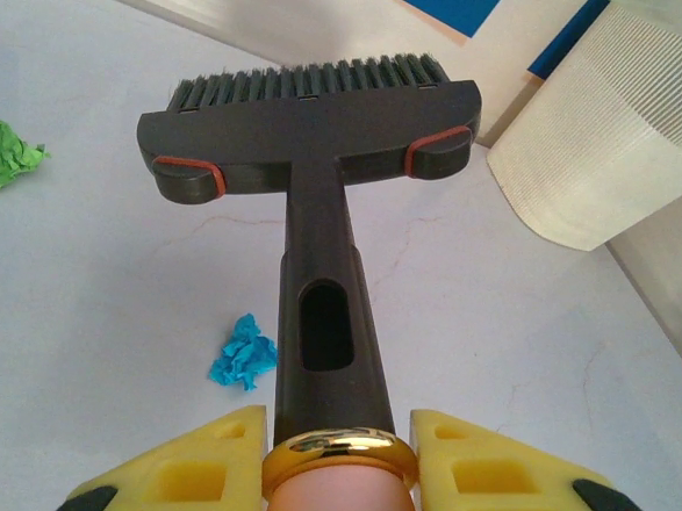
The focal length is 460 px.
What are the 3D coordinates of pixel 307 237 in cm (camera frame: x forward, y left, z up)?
(12.7, 0.9, 0.5)

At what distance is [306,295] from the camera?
0.367 feet

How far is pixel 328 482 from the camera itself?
0.072 meters

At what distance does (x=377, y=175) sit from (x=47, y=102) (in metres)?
0.322

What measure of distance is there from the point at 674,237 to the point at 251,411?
0.892 m

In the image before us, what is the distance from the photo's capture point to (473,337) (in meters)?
0.451

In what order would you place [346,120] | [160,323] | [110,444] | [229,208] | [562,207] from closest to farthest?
1. [346,120]
2. [110,444]
3. [160,323]
4. [229,208]
5. [562,207]

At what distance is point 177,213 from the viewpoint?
358mm

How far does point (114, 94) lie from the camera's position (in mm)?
404

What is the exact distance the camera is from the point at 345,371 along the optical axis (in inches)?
3.58

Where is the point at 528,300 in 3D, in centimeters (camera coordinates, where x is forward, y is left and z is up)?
(54.7, -22.4, -5.4)

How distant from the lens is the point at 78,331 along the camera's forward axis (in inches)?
10.44

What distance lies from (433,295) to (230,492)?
1.339ft

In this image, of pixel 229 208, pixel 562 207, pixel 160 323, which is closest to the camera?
pixel 160 323

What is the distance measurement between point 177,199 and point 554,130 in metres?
0.597

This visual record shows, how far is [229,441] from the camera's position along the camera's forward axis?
3.03 inches

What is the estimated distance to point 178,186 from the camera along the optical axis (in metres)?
0.165

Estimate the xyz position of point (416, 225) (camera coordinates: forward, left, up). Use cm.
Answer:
(52.2, -8.6, 3.3)

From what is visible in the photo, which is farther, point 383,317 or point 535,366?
point 535,366

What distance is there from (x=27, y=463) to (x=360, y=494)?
22.1 centimetres

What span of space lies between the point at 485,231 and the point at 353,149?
469 millimetres

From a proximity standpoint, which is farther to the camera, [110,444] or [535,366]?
[535,366]

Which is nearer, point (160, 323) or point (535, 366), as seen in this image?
point (160, 323)
